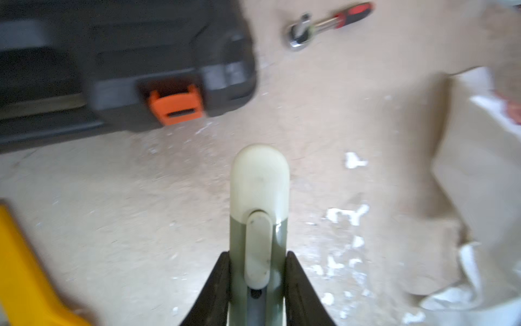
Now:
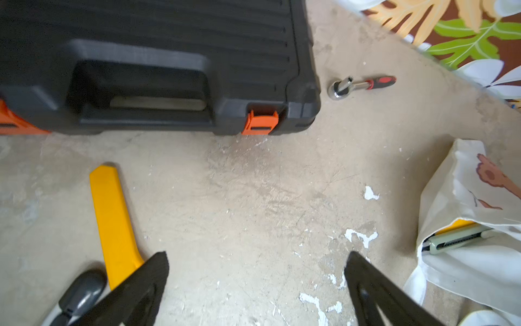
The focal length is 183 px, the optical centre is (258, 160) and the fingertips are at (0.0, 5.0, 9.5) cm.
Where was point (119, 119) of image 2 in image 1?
out of view
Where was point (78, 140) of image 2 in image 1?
out of view
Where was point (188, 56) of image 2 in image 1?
[12, 28]
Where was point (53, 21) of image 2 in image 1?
out of view
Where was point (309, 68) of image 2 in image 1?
[227, 9]
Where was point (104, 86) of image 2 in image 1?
out of view
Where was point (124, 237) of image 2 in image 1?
[29, 290]
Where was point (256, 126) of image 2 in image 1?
[170, 111]
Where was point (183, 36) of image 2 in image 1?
out of view
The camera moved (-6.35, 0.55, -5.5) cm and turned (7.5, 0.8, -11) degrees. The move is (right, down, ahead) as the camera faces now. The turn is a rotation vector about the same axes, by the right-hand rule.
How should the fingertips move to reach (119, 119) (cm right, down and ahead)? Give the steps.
Same point in image 1: out of view, so can't triangulate
Estimated depth ~ 16.9 cm
Right of the camera ~ -12.9 cm
Down from the camera ~ -3.5 cm
Offset = (right, down, depth) - fingertips = (-12.9, -3.5, 16.9) - (0.0, 5.0, 9.5) = (-12.9, -8.5, 7.4) cm
Would the fingertips close on that exact spot? no
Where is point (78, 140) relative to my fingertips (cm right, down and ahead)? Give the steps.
Same point in image 1: out of view, so can't triangulate
Estimated depth ~ 19.9 cm
Right of the camera ~ -19.7 cm
Down from the camera ~ -2.0 cm
Offset = (right, down, depth) - fingertips = (-19.7, -2.0, 19.9) - (0.0, 5.0, 9.5) = (-19.7, -7.0, 10.4) cm
Would the fingertips close on that exact spot? no
